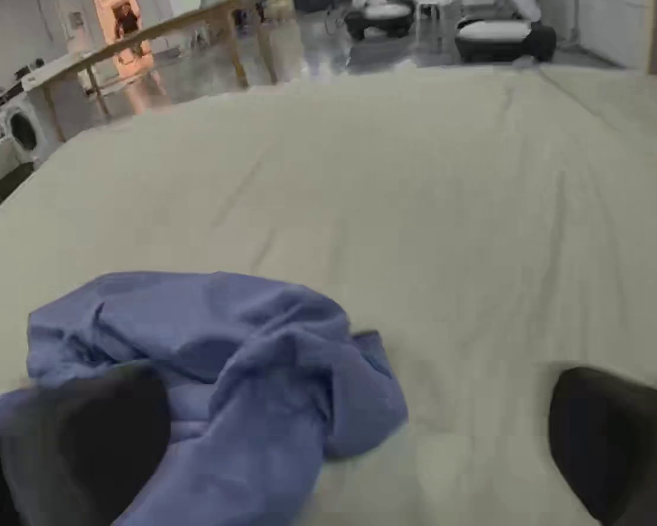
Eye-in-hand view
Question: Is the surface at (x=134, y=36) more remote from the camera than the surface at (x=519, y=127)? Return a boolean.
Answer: true

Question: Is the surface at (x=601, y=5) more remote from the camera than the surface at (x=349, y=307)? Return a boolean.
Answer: true

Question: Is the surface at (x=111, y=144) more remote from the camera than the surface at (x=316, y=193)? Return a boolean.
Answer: true

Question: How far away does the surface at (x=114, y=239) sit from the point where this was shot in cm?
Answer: 44.0cm

